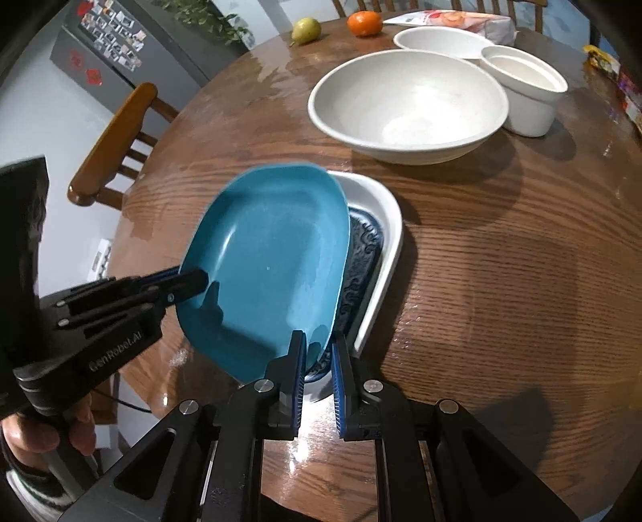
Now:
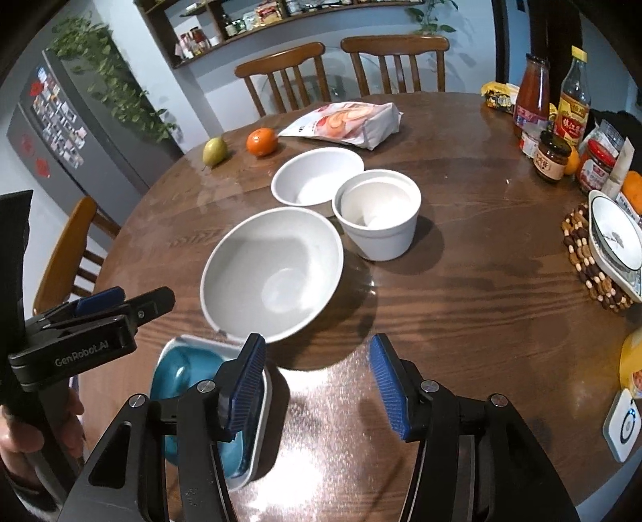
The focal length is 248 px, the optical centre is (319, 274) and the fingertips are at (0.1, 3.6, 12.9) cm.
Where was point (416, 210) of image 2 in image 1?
[564, 91]
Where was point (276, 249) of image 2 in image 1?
[402, 92]
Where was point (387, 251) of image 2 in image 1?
[531, 122]
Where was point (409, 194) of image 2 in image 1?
[551, 80]
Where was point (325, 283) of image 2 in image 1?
[471, 127]
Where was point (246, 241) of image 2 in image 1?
[367, 75]
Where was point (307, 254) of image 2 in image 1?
[444, 103]
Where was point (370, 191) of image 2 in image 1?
[510, 66]
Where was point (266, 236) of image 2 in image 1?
[392, 74]
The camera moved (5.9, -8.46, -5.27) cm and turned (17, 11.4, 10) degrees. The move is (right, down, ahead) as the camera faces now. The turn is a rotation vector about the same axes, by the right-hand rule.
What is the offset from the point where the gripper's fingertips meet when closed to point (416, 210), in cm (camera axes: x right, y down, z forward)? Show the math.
Same point in image 1: (564, 91)
Lens distortion: too large to triangulate
Estimated depth ≈ 19.8 cm
Right of the camera ≈ 8.5 cm
Down from the camera ≈ -5.6 cm
Offset = (right, down, depth) - fingertips = (8.5, -5.6, 19.8) - (0.1, 3.6, 12.9) = (8.4, -9.2, 6.9) cm
Would closing now pinch that exact spot? no
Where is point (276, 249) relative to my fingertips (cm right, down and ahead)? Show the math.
Same point in image 1: (402, 92)
Lens distortion: too large to triangulate
Estimated depth ≈ 27.2 cm
Right of the camera = (x - centre x) × depth / focal length = (276 - 319) × 27.2 / 248 = -4.7 cm
Down from the camera = (y - centre y) × depth / focal length = (249 - 274) × 27.2 / 248 = -2.7 cm
Offset = (right, down, depth) - fingertips = (-4.7, -2.7, 27.2) - (0.1, 3.6, 12.9) = (-4.8, -6.3, 14.3) cm
Would closing now pinch that exact spot? no
